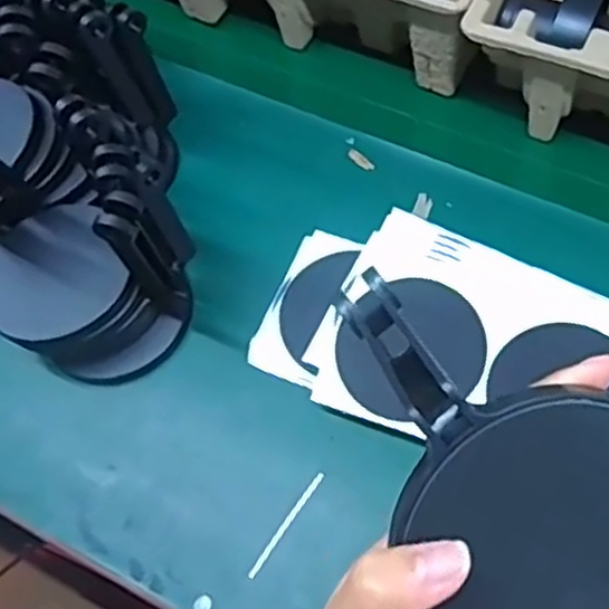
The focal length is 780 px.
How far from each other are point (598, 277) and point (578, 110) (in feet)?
0.479

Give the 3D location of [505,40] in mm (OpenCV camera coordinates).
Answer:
(136, -179, 505)

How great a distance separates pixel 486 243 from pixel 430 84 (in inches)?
5.82

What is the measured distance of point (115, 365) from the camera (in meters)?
0.545

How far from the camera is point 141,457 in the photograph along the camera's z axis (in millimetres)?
525

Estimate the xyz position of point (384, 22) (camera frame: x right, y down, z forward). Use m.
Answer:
(0.066, -0.232, 0.623)

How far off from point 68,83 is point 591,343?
14.33 inches

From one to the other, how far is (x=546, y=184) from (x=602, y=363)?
41.2 cm

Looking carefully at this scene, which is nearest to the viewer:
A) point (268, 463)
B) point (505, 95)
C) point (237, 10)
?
point (268, 463)

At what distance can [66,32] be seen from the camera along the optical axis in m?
0.509

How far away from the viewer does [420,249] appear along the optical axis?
1.761 feet

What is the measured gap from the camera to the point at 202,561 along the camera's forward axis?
489 mm

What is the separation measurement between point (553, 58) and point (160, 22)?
0.372 meters

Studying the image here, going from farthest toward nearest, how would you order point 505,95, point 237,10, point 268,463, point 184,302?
point 237,10, point 505,95, point 184,302, point 268,463

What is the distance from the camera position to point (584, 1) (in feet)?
1.654

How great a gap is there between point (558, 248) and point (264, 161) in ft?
0.777

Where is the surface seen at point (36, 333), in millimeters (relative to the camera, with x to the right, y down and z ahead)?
(-167, 16, 529)

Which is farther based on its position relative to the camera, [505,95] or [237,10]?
[237,10]

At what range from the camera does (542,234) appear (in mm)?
551

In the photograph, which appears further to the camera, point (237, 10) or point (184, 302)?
point (237, 10)

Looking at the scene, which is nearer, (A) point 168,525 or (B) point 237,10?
(A) point 168,525

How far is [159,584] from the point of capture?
1.597 ft

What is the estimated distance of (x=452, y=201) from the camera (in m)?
0.566
